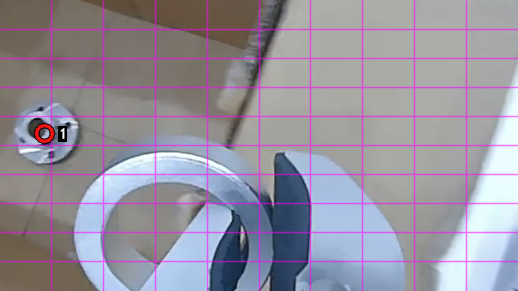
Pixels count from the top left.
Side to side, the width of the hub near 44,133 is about 56 mm.
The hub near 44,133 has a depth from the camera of 421 mm.
